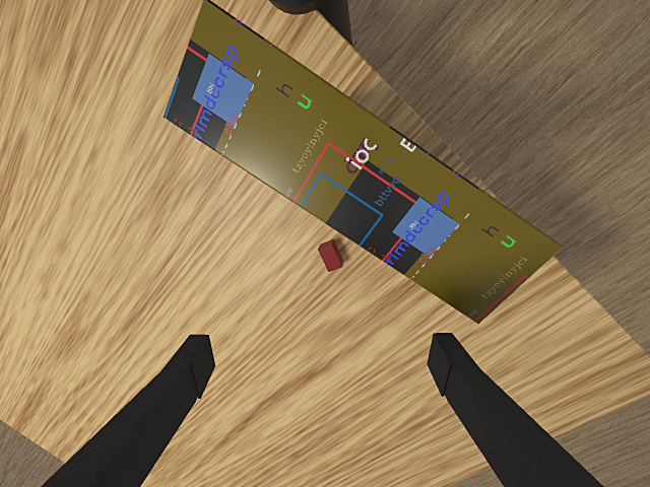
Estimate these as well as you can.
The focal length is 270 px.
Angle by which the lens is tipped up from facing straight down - 20 deg
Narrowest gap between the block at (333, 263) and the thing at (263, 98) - 3 inches
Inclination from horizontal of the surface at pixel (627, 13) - 0 deg
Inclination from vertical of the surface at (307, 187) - 90 deg
